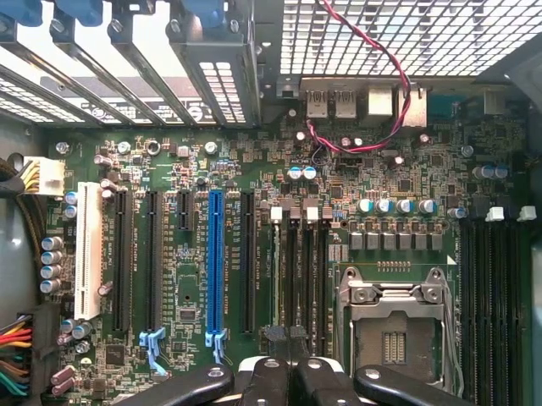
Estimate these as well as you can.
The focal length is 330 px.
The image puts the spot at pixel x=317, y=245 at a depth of 9 inches.
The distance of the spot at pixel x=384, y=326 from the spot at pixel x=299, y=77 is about 6 inches.
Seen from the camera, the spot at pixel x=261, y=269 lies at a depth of 9 inches.
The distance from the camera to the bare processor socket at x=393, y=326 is 8 inches.
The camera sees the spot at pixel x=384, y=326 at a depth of 8 inches.
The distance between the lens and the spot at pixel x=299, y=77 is 7 inches.
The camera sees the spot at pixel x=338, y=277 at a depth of 8 inches.
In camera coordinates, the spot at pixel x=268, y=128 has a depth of 9 inches.
